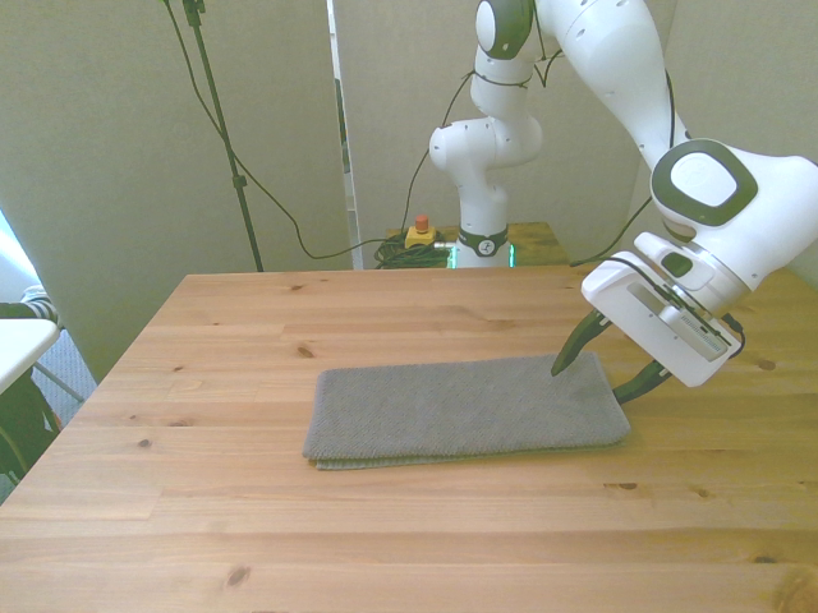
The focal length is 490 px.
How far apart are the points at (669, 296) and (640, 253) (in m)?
0.059
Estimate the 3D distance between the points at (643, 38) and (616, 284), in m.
0.316
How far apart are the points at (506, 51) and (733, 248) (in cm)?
45.5
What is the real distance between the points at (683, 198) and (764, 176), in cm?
7.8
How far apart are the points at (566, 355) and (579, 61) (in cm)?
39.2
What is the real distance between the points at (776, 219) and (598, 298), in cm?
18.8
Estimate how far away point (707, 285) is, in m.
0.535
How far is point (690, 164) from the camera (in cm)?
54.9
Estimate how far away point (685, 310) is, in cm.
55.9
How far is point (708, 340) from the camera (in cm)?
58.7
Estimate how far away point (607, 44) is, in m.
0.621
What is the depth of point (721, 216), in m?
0.531
